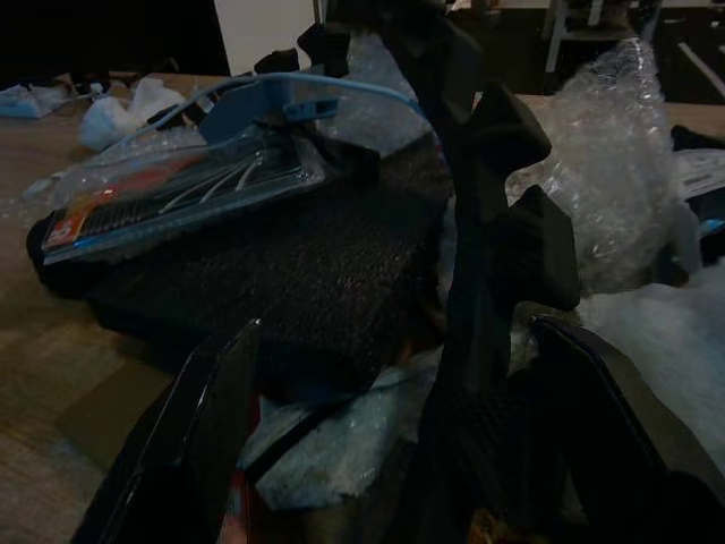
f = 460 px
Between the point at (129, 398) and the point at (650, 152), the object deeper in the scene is the point at (129, 398).
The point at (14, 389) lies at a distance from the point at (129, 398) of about 65 millimeters.
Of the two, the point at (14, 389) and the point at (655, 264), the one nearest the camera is the point at (655, 264).
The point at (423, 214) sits 216 millimeters from the camera.
